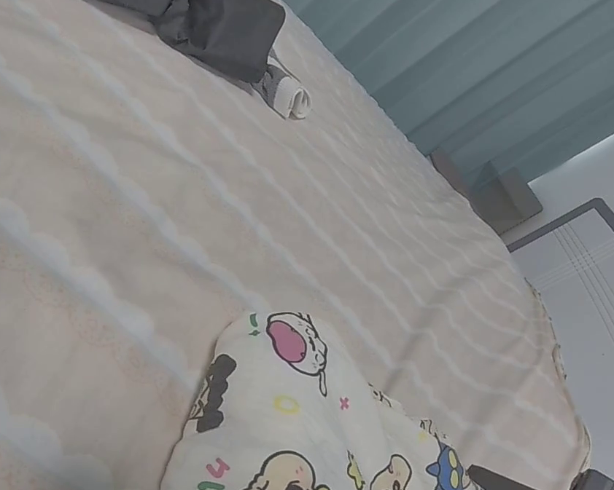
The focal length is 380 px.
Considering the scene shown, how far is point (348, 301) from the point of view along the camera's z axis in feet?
1.192

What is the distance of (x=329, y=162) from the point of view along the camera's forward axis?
0.533 meters

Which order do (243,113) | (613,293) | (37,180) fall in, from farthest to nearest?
(613,293) > (243,113) > (37,180)

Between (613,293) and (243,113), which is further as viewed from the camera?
(613,293)

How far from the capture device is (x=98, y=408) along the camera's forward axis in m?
0.146

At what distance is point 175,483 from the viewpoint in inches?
5.35

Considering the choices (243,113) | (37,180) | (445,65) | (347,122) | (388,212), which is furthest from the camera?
(445,65)

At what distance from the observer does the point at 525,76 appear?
52.84 inches

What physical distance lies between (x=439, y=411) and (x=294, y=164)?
0.324 metres

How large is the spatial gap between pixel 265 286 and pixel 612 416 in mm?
890

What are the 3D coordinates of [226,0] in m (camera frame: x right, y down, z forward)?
(-0.087, -0.287, 0.403)

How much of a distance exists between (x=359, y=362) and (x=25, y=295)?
260 mm

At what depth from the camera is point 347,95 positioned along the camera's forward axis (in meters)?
0.904

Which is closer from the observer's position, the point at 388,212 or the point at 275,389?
the point at 275,389

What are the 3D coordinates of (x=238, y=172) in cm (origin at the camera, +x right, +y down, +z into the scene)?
(-6.2, -6.6, 34.1)

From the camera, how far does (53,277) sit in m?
0.164

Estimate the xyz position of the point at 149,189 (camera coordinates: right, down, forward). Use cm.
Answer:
(-10.7, -4.0, 24.8)

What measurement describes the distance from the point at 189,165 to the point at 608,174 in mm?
1581

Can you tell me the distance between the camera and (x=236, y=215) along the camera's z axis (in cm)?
30.5

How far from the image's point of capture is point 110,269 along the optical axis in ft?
0.630

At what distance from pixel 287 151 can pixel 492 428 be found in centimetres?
42.3

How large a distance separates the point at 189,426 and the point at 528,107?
1717 mm

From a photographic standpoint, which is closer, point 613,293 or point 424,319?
point 424,319
